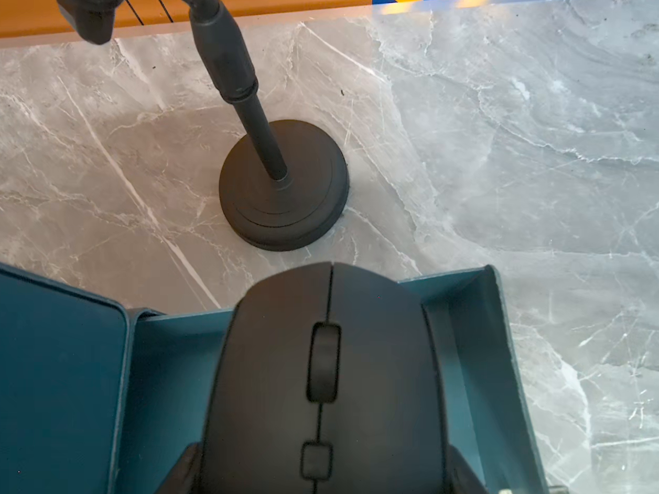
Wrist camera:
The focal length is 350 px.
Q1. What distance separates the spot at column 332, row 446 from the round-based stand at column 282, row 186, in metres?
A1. About 0.248 m, straight-line.

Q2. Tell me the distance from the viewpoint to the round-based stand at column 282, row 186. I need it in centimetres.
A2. Approximately 30.0 cm.

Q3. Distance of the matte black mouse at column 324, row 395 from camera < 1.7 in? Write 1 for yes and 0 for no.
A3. 0

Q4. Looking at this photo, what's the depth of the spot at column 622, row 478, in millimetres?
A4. It's 215 mm away.

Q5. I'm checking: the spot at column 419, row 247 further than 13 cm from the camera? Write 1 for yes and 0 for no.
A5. 1

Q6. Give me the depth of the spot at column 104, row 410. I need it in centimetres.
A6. It's 12.0 cm away.

